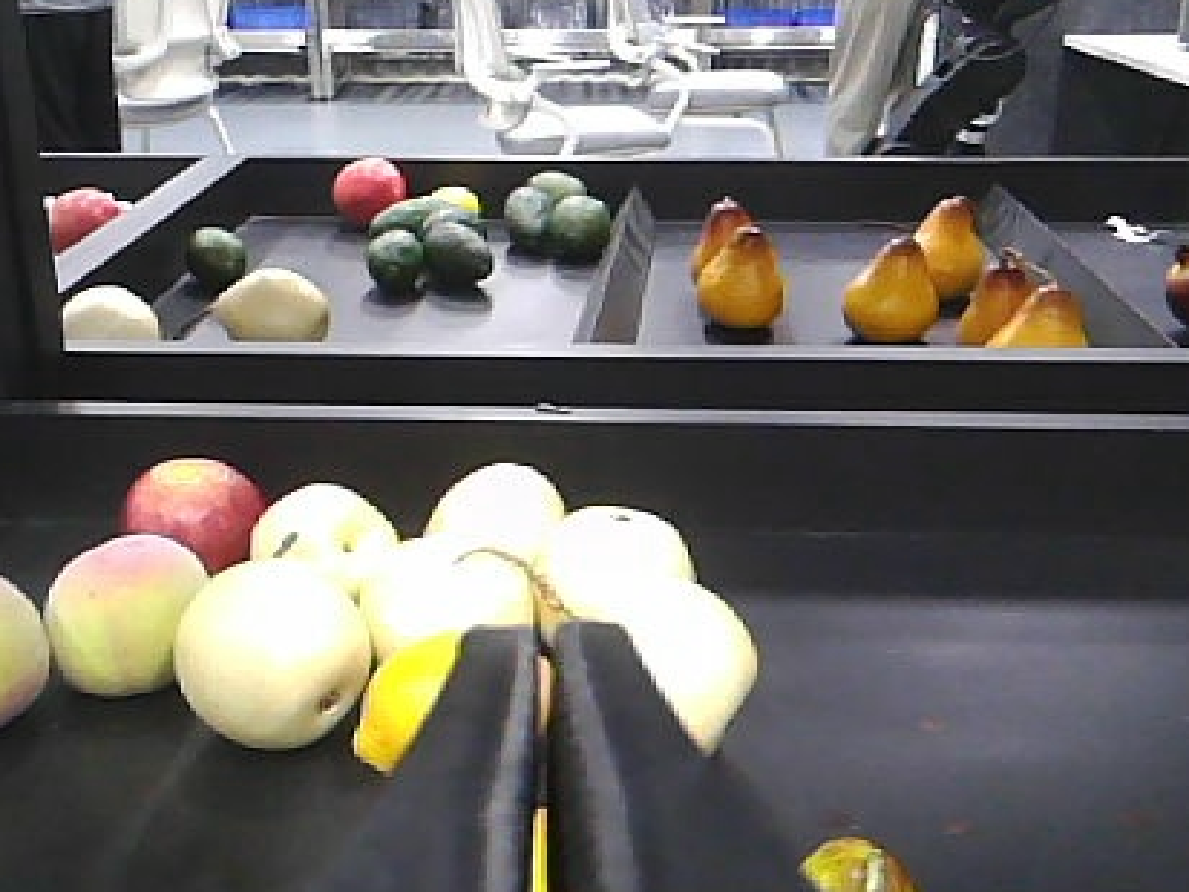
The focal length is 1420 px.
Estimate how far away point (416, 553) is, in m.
0.682
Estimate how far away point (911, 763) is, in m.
0.630
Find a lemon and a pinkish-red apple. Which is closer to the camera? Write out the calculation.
Lemon: pixel (404, 689), depth ~ 58.7 cm
Pinkish-red apple: pixel (191, 502), depth ~ 75.3 cm
Depths: 58.7 < 75.3
Closer: lemon
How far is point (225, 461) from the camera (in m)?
0.865
